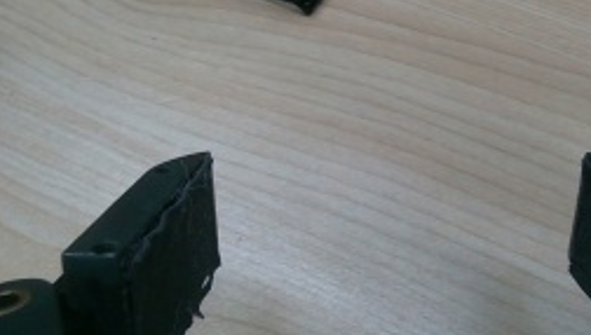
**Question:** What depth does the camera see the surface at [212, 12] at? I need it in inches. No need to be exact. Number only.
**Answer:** 7

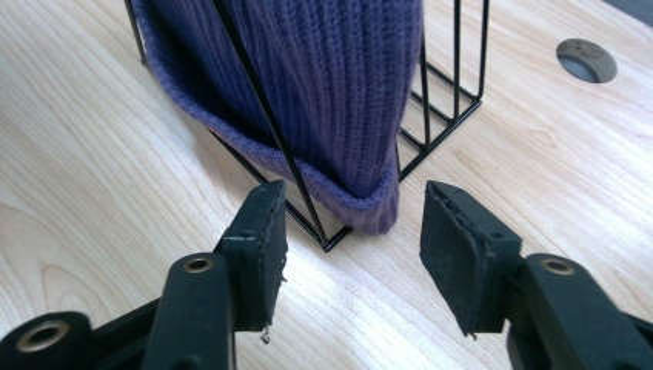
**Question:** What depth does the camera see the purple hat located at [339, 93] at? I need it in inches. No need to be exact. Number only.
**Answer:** 4

